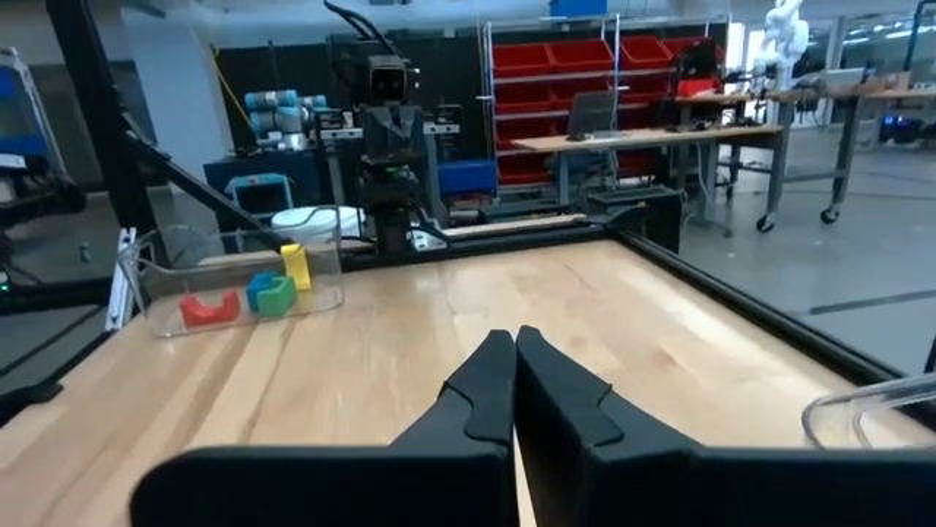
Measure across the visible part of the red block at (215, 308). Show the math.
True size ≈ 6.7 cm
Endpoints: (182, 312), (240, 306)
Size in the image = √((240 − 182)² + (312 − 306)²) = 58 px
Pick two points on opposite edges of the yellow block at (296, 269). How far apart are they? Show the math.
True size ≈ 5.7 cm
Endpoints: (290, 245), (302, 289)
Size in the image = √((302 − 290)² + (289 − 245)²) = 46 px
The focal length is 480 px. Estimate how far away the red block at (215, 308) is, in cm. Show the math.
Distance = focal length × true size / size in the image = 480 × 6.7 / 58 = 55.4 cm
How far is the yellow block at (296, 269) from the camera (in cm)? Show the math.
Distance = focal length × true size / size in the image = 480 × 5.7 / 46 = 59.5 cm
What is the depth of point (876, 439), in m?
0.325
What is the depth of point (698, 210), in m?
3.681
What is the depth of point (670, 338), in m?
0.478
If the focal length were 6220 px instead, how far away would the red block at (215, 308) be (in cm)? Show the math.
Distance = focal length × true size / size in the image = 6220 × 6.7 / 58 = 718.5 cm
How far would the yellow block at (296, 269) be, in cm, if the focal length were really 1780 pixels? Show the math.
Distance = focal length × true size / size in the image = 1780 × 5.7 / 46 = 220.6 cm
